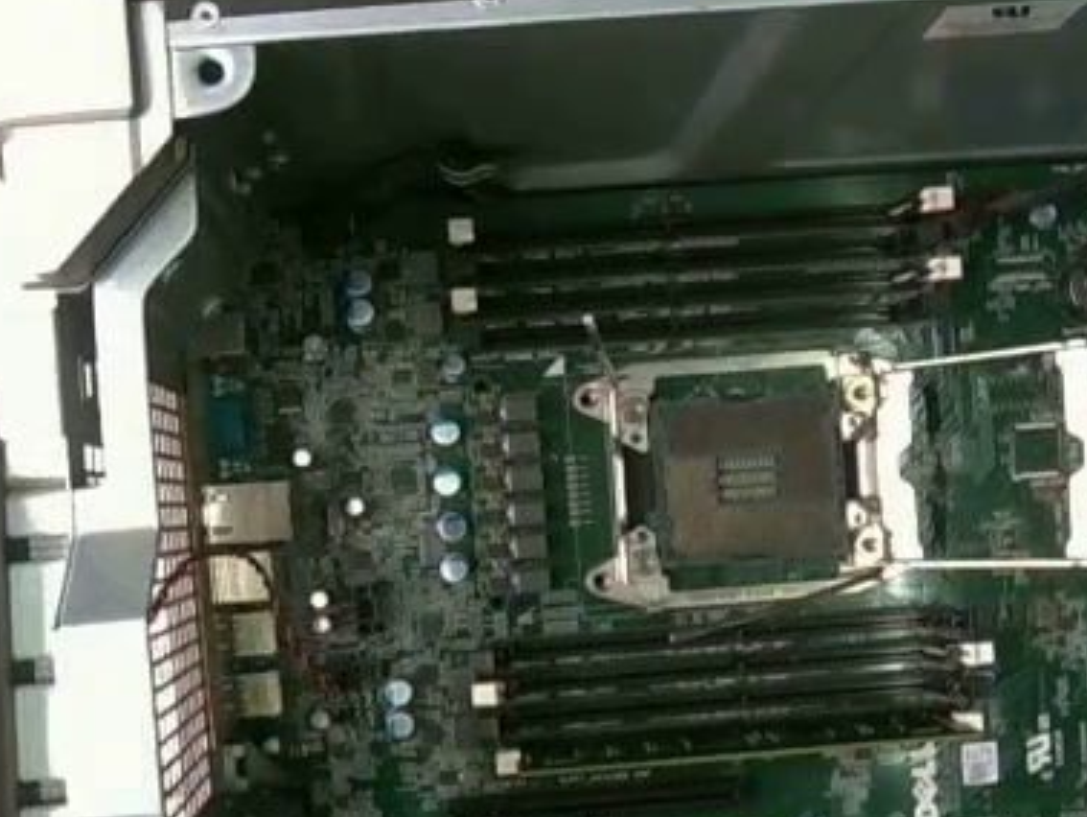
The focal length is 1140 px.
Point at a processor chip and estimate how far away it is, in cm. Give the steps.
Pixel: (754, 484)
Edges: (659, 485), (840, 474)
Apparent span = √((840 - 659)² + (485 - 474)²) = 181 px
True span ≈ 5.6 cm
Distance = focal length × true span / apparent span = 1140 × 5.6 / 181 = 35.3 cm
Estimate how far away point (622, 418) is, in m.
0.345
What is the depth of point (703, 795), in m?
0.347
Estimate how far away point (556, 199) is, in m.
0.344
